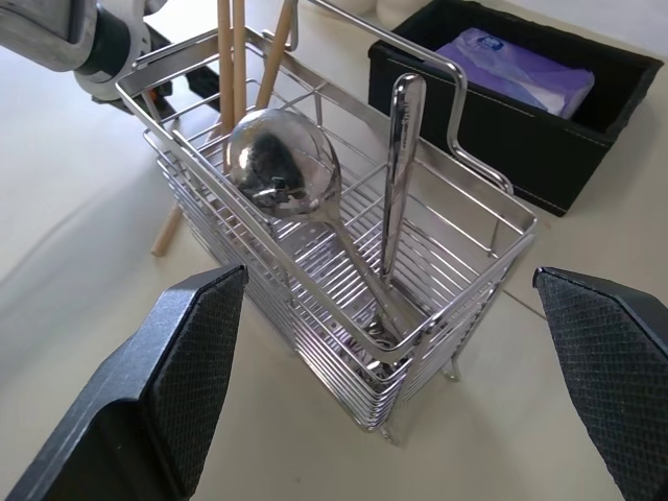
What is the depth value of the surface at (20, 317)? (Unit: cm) 28.6 centimetres.
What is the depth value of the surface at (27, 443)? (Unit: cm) 24.0 centimetres.
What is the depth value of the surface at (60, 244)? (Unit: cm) 32.4 centimetres.
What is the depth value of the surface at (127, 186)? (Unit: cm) 36.2 centimetres.
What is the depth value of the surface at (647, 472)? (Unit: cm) 6.5 centimetres.
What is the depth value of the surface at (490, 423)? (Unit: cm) 24.3 centimetres.
